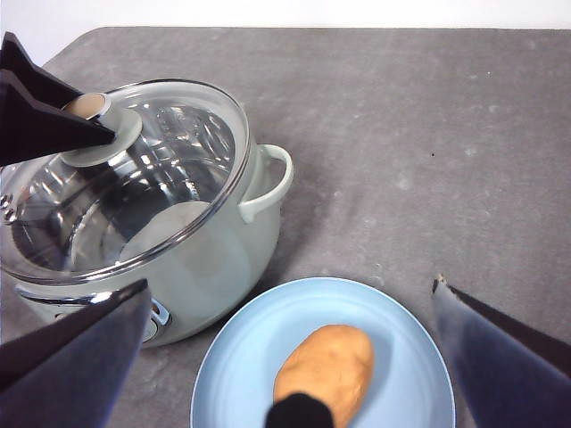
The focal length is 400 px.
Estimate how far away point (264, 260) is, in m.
0.38
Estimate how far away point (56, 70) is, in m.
0.81
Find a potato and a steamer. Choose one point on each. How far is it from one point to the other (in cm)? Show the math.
Potato: pixel (326, 369), depth ≈ 28.6 cm
Steamer: pixel (224, 259), depth ≈ 32.8 cm
Difference in the image plane ≈ 10.8 cm
Depth difference = 32.8 - 28.6 = 4.2 cm
Distance = √(difference in the image plane² + depth difference²) = √(10.8² + 4.2²) = 11.6 cm
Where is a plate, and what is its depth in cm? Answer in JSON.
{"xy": [410, 358], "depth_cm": 33.3}
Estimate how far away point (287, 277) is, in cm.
40.9
